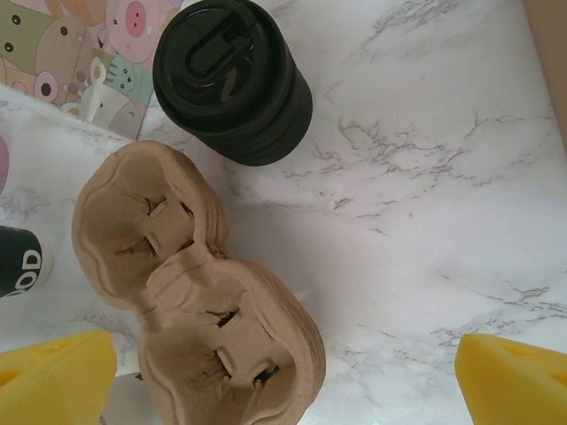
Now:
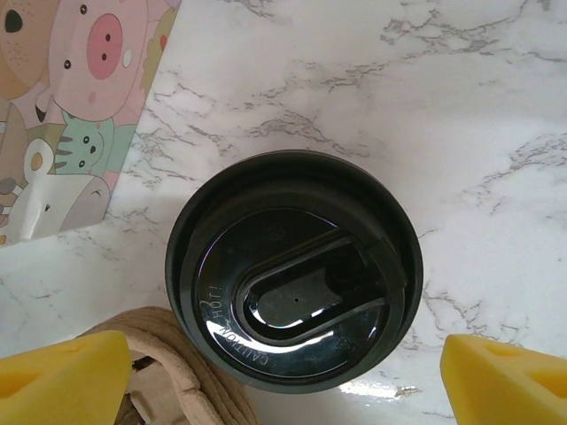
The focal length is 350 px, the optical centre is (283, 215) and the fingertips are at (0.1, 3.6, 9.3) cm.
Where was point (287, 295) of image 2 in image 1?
[205, 51]
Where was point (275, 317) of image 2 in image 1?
[200, 65]
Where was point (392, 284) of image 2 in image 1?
[249, 23]
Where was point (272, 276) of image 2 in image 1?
[196, 44]
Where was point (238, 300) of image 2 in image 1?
[182, 60]
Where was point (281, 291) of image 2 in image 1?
[201, 50]
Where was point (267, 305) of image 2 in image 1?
[195, 60]
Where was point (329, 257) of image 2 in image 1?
[222, 26]
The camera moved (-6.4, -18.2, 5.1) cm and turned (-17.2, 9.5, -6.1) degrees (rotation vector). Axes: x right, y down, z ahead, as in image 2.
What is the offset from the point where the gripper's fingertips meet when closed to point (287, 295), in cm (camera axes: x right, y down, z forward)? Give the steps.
In image 1: (205, 51)
Lens distortion: small
With the camera's turn undone = (205, 51) rotated by (17.2, -9.5, 6.1) degrees = (144, -134)
Parallax in y = -134 − 295 = -429 px
Pixels from centre = -134 − 215 = -349 px
Depth = (focal length × move down − pixels from centre × move ahead) ÷ parallax = (350 × (-18.2) − (-349) × 5.1) ÷ (-429) = (-6370 − (-1779.9)) ÷ (-429) = -4590.1 ÷ (-429) = 10.7 cm
Right of the camera = (x − centre x) × depth ÷ focal length = (287 − 283) × 10.7 ÷ 350 = 0.1 cm
Down from the camera = (y − centre y) × depth ÷ focal length = (295 − 215) × 10.7 ÷ 350 = 2.4 cm
Offset = (right, down, depth) − fingertips = (0.1, 2.4, 10.7) − (0.1, 3.6, 9.3) = (0.0, -1.2, 1.4) cm
Between the fingers? no
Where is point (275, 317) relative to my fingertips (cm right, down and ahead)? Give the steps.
In image 1: (200, 65)
Lens distortion: small
With the camera's turn undone = (200, 65) rotated by (17.2, -9.5, 6.1) degrees = (137, -113)
Parallax in y = -113 − 317 = -430 px
Pixels from centre = -113 − 215 = -328 px
Depth = (focal length × move down − pixels from centre × move ahead) ÷ parallax = (350 × (-18.2) − (-328) × 5.1) ÷ (-430) = (-6370 − (-1672.8)) ÷ (-430) = -4697.2 ÷ (-430) = 10.9 cm
Right of the camera = (x − centre x) × depth ÷ focal length = (275 − 283) × 10.9 ÷ 350 = -0.2 cm
Down from the camera = (y − centre y) × depth ÷ focal length = (317 − 215) × 10.9 ÷ 350 = 3.2 cm
Offset = (right, down, depth) − fingertips = (-0.2, 3.2, 10.9) − (0.1, 3.6, 9.3) = (-0.3, -0.4, 1.6) cm
Between the fingers? no
